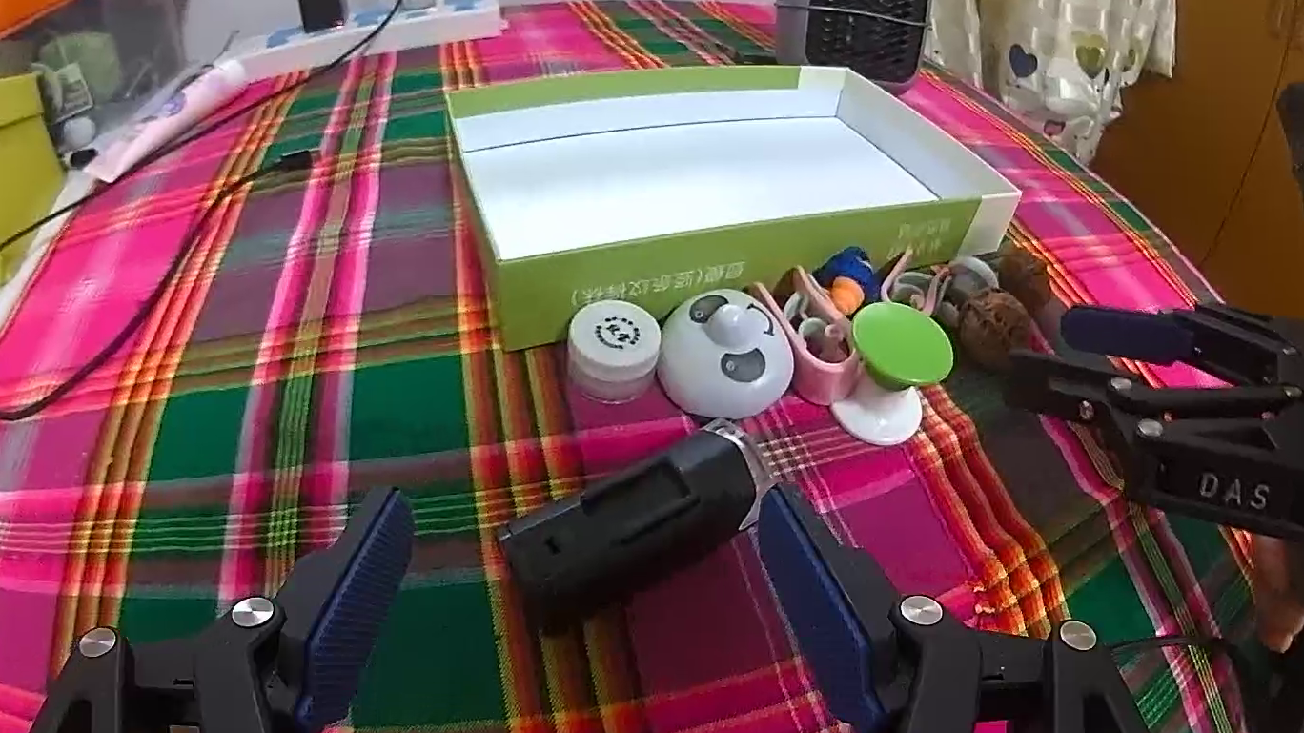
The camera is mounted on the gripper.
Query: I'm about to grab the white jar at (613, 345). How wide is it (centimetres)? No need to be exact. Say it as you would aloud.
Result: three centimetres
Query: So how far away from us is the white round gadget at (729, 358) in this picture (centimetres)? No need to be exact. Say it as you would aloud.
Result: seventeen centimetres
Query: How far is the power strip at (395, 37) from where the picture was taken (centimetres)? No need to be exact. Say it as you would aloud.
Result: forty-two centimetres
